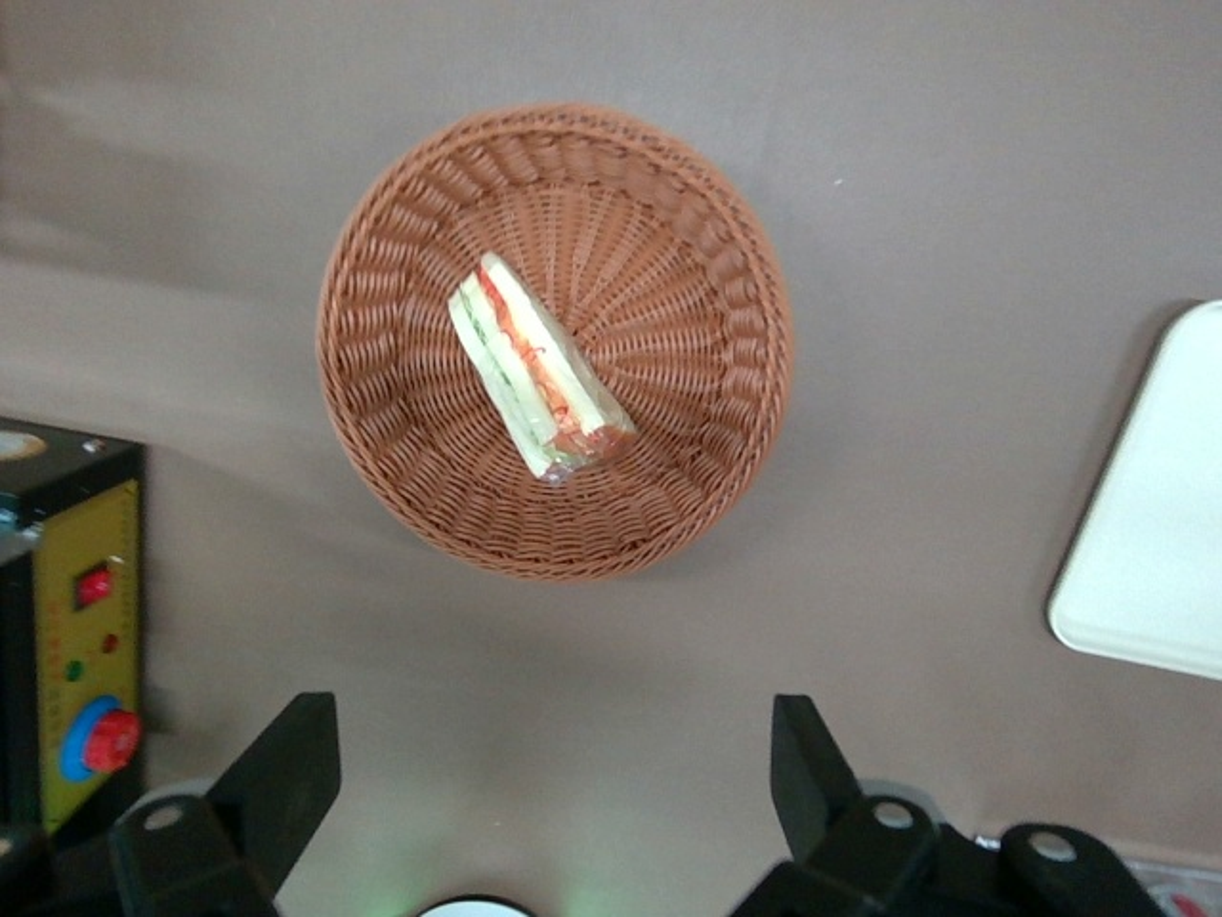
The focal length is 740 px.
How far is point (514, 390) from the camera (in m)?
0.43
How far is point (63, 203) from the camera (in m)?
0.48
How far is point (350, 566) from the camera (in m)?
0.56
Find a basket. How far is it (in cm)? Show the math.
Position in the image: (390, 232)
Edge pixels: (319, 355), (790, 330)
Size in pixels = √((790 - 319)² + (355 - 330)²) = 472 px
Real size ≈ 29.1 cm
Depth = focal length · real size / size in pixels = 740 · 29.1 / 472 = 45.6 cm
